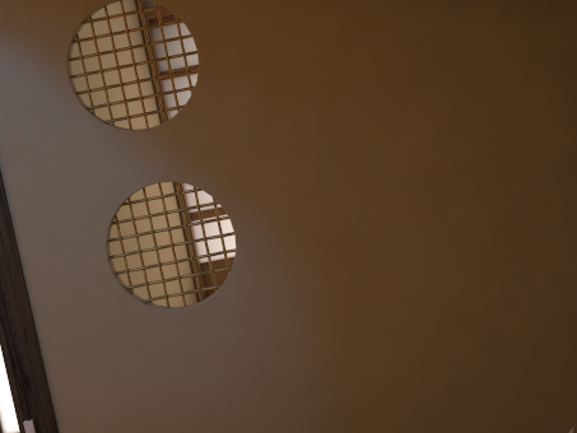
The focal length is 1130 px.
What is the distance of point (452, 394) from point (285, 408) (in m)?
0.55

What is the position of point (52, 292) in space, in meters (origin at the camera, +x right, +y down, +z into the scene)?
(-0.77, 0.25, 3.71)

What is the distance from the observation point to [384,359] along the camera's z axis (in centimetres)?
370

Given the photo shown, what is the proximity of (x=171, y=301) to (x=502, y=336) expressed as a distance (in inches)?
138

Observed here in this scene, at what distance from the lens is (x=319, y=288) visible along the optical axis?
3682mm

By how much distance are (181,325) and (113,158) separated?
0.59m

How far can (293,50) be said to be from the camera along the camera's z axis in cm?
360

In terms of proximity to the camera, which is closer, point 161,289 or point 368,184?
point 368,184

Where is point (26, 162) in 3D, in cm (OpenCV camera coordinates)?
(-85, -18, 367)

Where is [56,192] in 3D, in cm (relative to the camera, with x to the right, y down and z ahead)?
(-75, -8, 368)

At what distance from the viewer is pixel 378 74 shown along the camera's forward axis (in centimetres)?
360

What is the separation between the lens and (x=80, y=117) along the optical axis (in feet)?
12.0

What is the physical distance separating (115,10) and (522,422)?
414 centimetres

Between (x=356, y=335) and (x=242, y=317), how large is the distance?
0.38 meters

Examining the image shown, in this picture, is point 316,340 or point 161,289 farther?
point 161,289

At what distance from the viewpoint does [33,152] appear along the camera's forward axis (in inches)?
144

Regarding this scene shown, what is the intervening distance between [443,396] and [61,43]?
5.53 feet

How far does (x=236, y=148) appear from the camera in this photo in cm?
364

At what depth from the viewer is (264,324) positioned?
12.1ft

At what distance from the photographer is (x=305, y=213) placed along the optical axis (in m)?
3.66
